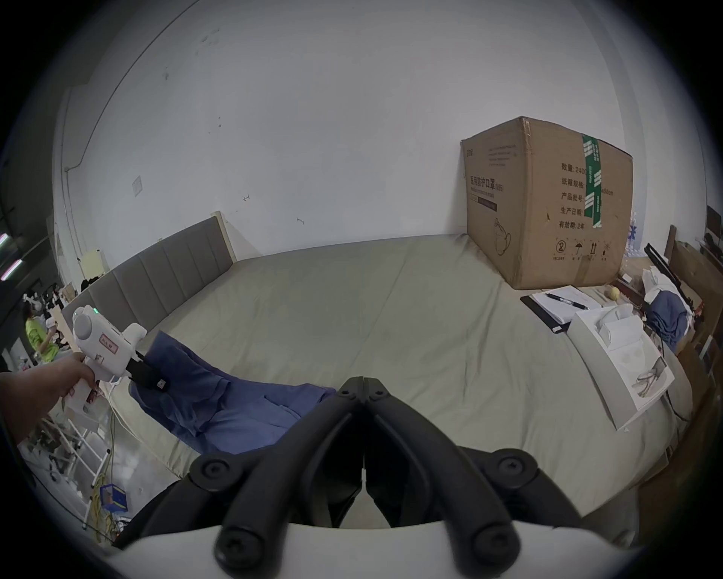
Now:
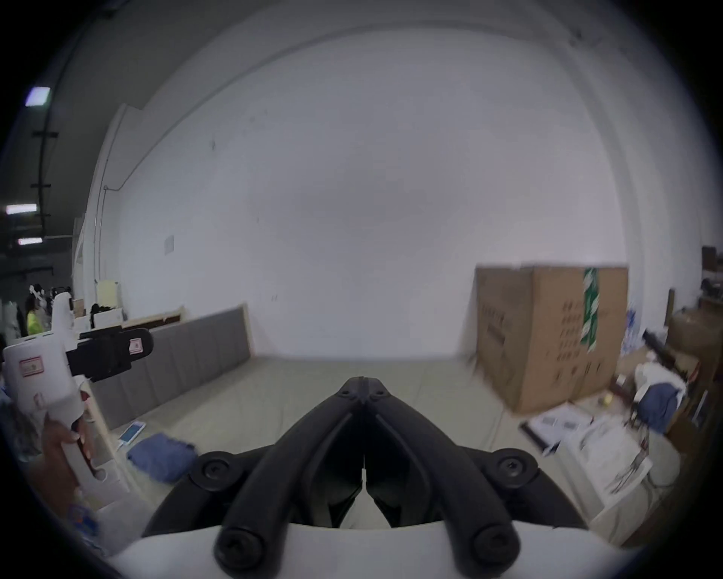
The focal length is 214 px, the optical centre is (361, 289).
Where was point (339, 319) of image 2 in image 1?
[315, 204]
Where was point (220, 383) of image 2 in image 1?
[201, 295]
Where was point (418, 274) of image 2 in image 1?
[397, 147]
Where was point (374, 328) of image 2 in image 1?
[353, 209]
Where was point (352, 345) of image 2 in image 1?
[332, 231]
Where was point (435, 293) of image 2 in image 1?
[418, 167]
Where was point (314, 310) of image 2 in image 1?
[288, 200]
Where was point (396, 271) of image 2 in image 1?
[372, 146]
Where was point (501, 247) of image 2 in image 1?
[489, 124]
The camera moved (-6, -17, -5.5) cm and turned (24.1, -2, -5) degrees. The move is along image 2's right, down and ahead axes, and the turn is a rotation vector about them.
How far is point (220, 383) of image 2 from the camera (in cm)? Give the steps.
Same point in image 1: (201, 295)
Lens distortion: too large to triangulate
Depth ≈ 93.7 cm
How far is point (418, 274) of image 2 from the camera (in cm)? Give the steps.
Same point in image 1: (397, 147)
Lens distortion: too large to triangulate
Depth ≈ 115.9 cm
